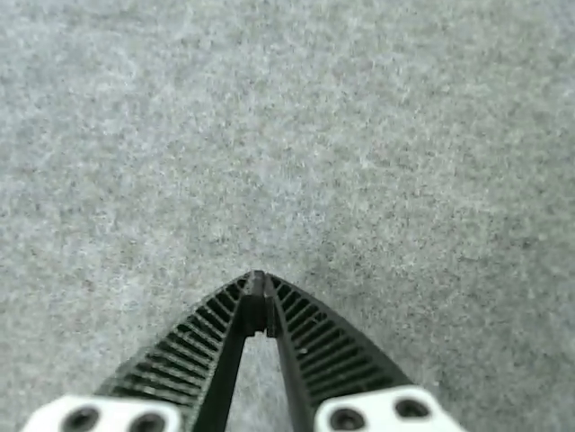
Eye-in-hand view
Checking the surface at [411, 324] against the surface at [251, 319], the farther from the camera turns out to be the surface at [411, 324].
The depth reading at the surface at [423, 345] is 13.9 cm.
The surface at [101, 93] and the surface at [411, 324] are 15.9 cm apart.
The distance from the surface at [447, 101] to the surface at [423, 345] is 9.2 cm.
